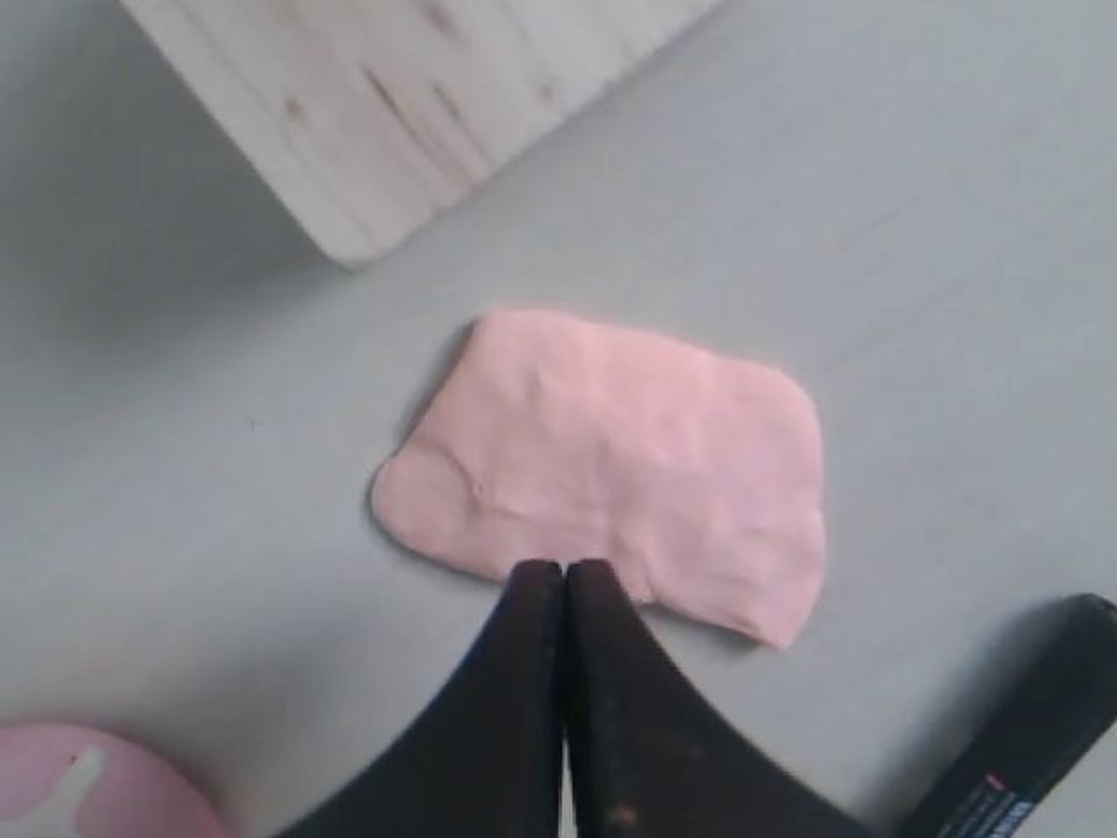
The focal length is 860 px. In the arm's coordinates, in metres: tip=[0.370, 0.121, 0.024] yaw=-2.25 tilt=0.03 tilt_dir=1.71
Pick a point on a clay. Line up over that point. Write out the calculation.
Clay: pixel (646, 453)
Where the gripper would land: (565, 505)
Error right in the picture ≈ 0.014 m
Error up in the picture ≈ 0.011 m
Picture right, in the arm's axes = (cos(yaw), sin(yaw)) = (cos(-2.25), sin(-2.25)) = (-0.628, -0.778)
Picture up, in the arm's axes = (-sin(yaw), cos(yaw)) = (0.778, -0.628)
Move = error right · picture right + error up · picture up = 0.014 · (-0.628, -0.778) + 0.011 · (0.778, -0.628) = (0.000, -0.018) m
Goal = tip + move = (0.370, 0.121) + (0.000, -0.018) = (0.370, 0.103) m
Distance to move = √(0.000² + (-0.018)²) = 0.018 m
Lined up already (within 0.02 m)? 0.018 < 0.02, so yes
